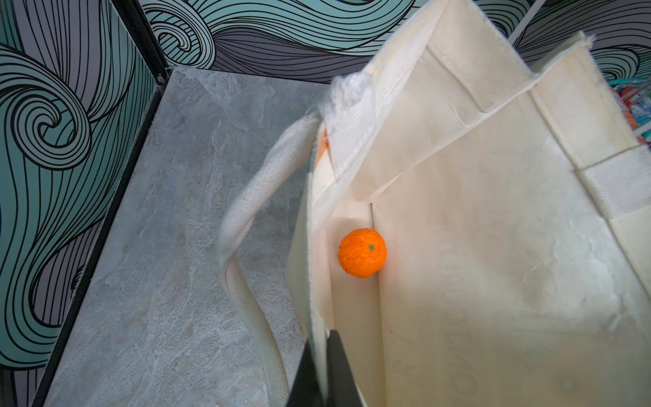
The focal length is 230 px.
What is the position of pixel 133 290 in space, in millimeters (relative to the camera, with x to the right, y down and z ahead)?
(-264, 108, 319)

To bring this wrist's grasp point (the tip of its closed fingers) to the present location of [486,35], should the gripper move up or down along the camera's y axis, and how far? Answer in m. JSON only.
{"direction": "up", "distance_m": 0.138}

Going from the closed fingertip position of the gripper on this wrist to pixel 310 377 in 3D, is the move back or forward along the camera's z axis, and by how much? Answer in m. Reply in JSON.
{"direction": "back", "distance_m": 0.026}

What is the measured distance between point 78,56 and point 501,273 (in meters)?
0.621

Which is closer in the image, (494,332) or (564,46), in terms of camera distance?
(564,46)

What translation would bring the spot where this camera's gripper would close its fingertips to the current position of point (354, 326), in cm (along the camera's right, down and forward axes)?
(4.9, 11.1, 23.9)

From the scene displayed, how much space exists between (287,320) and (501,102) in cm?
32.5

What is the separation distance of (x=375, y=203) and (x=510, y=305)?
0.216 m

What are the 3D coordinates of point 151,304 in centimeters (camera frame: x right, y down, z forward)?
(-23.5, 12.5, 31.4)

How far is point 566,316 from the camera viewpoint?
0.186m

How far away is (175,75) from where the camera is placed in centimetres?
48.8

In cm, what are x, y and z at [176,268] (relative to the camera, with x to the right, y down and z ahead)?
(-21.3, 8.4, 33.7)

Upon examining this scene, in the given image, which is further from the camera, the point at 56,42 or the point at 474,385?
the point at 56,42

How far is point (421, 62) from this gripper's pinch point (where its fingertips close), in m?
0.163

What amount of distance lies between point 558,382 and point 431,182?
0.639ft

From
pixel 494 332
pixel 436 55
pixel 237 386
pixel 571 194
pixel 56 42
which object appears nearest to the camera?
pixel 436 55

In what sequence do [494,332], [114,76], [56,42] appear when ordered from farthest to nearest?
[114,76], [56,42], [494,332]

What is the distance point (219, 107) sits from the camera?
0.469m

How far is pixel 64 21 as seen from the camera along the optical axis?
1.050ft

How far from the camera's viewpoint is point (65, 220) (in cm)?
33.1

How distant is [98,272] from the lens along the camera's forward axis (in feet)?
1.055

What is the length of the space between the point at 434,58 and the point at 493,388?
10.80 inches

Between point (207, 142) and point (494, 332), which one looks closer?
point (494, 332)

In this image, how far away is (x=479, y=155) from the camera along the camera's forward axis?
0.214 meters

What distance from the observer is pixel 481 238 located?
0.782 feet

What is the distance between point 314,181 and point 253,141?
389 millimetres

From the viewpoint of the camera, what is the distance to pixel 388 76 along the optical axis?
4.80 inches
